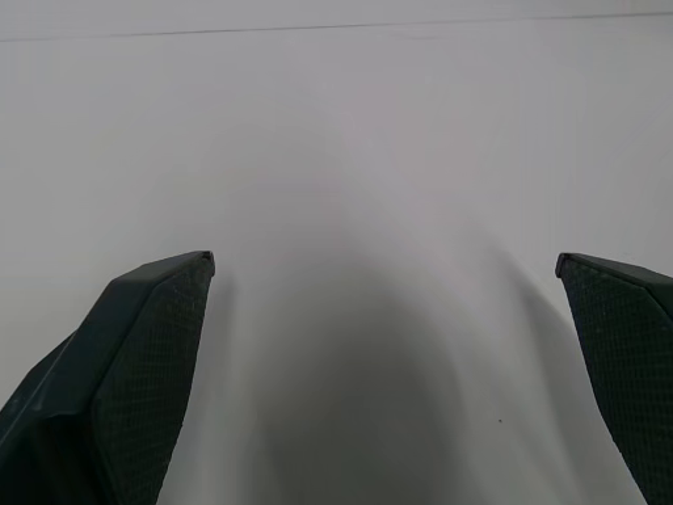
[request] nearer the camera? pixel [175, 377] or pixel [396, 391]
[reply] pixel [175, 377]
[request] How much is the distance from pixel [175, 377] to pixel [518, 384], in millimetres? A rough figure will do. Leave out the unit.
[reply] 75
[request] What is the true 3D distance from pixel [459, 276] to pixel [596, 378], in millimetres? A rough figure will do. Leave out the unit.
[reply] 51
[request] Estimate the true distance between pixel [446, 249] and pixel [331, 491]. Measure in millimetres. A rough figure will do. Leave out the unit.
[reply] 67
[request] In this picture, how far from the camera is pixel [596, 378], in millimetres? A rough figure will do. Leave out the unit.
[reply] 85
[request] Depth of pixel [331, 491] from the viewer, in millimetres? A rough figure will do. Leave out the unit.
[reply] 99
